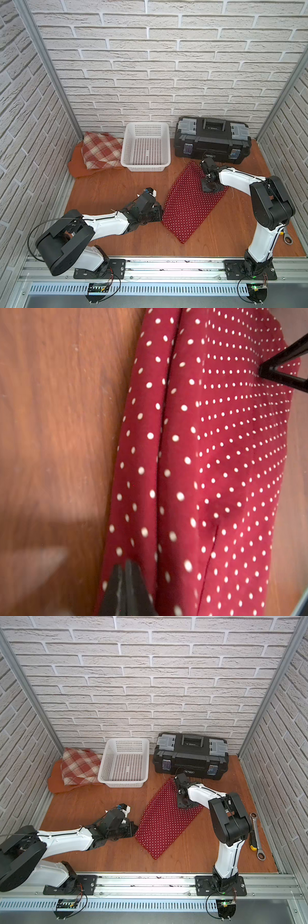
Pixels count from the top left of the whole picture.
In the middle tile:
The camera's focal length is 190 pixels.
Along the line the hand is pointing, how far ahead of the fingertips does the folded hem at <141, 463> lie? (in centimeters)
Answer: 3.0 centimeters.
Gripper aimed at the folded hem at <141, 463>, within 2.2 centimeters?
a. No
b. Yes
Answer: a. No
